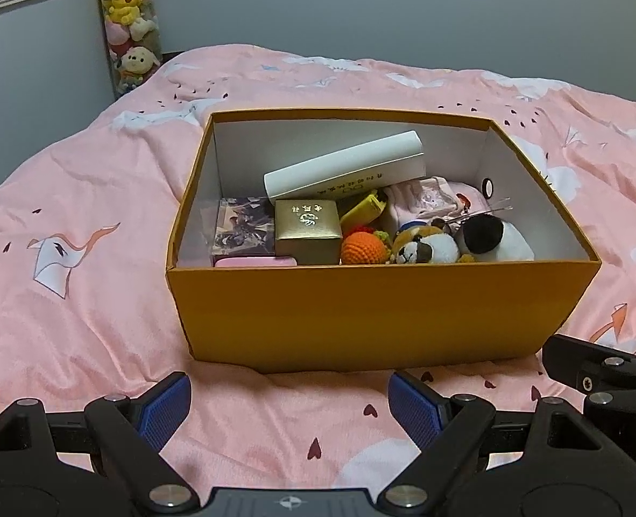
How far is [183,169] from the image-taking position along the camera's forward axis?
40.7cm

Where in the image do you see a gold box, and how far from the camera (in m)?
(307, 232), 0.313 m

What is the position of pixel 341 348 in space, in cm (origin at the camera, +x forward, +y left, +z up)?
(23.8, -1.5, -5.4)

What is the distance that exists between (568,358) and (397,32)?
4.730 ft

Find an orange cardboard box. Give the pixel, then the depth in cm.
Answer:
[374,315], 21.6 cm

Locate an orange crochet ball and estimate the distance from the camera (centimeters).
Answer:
(364,250), 30.7 centimeters

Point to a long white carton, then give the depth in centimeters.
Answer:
[342, 165], 33.3 centimeters

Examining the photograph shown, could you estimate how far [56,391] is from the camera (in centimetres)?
22.0

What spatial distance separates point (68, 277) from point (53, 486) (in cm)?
31.1

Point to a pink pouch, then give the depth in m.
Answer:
(423, 197), 0.342 m

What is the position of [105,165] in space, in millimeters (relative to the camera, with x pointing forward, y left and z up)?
(440, 263, 119)

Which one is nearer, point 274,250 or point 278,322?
point 278,322

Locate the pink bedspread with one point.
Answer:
[19,273]

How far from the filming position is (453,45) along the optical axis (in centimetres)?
127.4

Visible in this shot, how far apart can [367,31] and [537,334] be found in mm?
1377

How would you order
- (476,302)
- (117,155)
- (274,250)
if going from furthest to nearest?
(117,155) → (274,250) → (476,302)

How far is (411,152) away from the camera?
0.326 m

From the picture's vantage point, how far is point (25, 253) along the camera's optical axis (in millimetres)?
306

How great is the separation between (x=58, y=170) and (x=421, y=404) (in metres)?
0.523

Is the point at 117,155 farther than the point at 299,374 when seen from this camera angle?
Yes

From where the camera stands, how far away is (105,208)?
382 millimetres

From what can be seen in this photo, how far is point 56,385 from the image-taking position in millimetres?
224

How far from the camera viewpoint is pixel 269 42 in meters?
1.358
